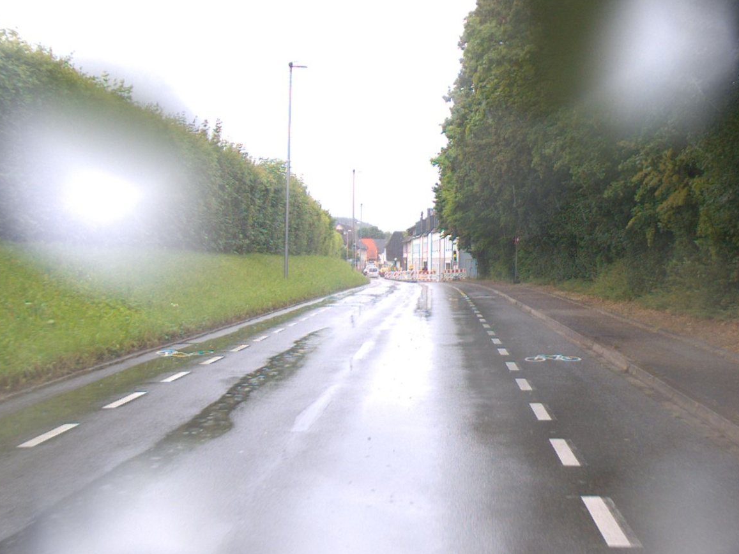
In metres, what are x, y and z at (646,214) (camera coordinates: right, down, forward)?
(6.27, -1.36, 22.89)

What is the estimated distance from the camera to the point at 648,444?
8.12m

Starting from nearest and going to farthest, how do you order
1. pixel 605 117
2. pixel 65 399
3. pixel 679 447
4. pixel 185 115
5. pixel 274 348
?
pixel 679 447 → pixel 65 399 → pixel 274 348 → pixel 605 117 → pixel 185 115

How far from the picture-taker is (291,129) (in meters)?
39.7

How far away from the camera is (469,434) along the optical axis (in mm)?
8474

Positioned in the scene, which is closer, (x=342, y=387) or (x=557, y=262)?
(x=342, y=387)

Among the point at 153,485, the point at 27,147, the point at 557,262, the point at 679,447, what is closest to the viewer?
the point at 153,485

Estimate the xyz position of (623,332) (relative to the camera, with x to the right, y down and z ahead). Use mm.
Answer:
(4429, 943, 17759)

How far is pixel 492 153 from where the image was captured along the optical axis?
1393 inches

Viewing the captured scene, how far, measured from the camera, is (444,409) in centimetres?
998

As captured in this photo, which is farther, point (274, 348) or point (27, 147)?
point (27, 147)

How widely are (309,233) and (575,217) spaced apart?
37625 mm

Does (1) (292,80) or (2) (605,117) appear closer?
(2) (605,117)

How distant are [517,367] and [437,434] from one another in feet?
16.4

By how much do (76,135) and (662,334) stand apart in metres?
12.5

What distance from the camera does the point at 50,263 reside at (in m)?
17.9

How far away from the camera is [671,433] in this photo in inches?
336

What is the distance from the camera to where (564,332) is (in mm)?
19325

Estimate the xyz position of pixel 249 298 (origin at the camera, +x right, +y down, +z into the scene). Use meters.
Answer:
(-3.02, 0.51, 26.66)

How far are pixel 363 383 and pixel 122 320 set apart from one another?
244 inches

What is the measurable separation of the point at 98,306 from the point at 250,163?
2498 cm

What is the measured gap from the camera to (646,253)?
25.4 m

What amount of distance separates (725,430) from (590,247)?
25.8 m
